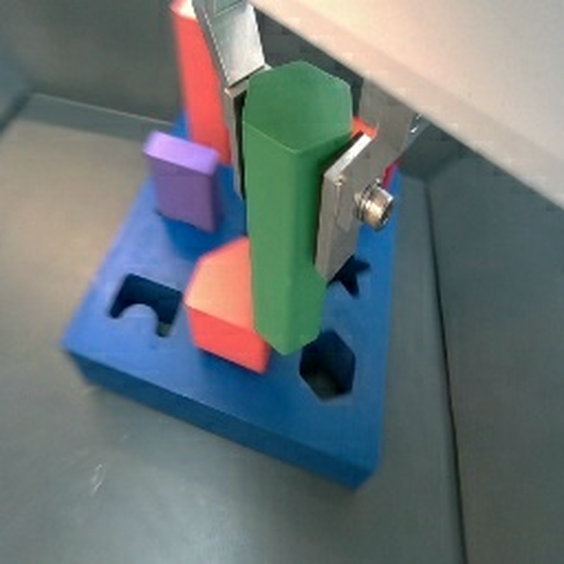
<question>If you stretched a string from the surface at [47, 461] straight to the surface at [358, 470], how long would it be? [mm] Answer in a sentence.</question>
<answer>It comes to 228 mm.</answer>
<question>Would you say the surface at [289, 166] sits under 150 mm away from the camera? Answer yes or no.</question>
<answer>yes</answer>
<question>Estimate how far from the lens the surface at [146, 239] is. [mm] Tell me briefly.</question>
<answer>288 mm from the camera.</answer>
